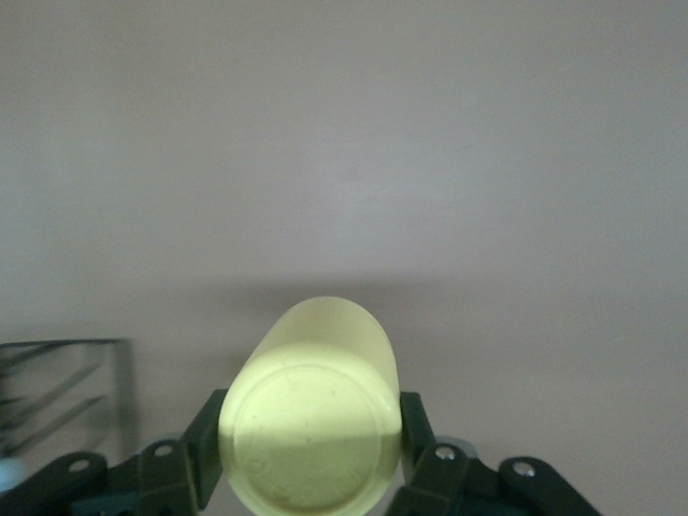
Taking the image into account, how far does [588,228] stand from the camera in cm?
37.9

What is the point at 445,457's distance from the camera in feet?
0.362

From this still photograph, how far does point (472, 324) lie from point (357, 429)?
0.946 ft

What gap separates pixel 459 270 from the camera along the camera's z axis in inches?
15.13

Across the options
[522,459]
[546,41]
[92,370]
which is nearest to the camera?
[522,459]

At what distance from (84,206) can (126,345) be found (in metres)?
0.137

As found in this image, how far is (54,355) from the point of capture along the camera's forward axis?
1.306 feet

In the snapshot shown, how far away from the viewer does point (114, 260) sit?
0.391 metres

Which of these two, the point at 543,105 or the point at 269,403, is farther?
the point at 543,105

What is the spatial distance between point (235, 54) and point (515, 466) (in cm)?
38.9

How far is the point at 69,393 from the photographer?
15.77 inches

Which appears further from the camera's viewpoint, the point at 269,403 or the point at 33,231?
the point at 33,231

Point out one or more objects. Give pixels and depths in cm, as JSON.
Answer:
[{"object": "yellow cup", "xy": [310, 429], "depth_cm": 12.3}]

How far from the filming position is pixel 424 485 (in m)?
0.098

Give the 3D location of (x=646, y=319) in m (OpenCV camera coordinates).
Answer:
(0.279, 0.056, 0.383)

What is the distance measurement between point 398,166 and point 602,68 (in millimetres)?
203

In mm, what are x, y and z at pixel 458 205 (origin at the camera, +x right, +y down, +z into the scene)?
(102, -49, 380)

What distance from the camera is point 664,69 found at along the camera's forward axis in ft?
1.211
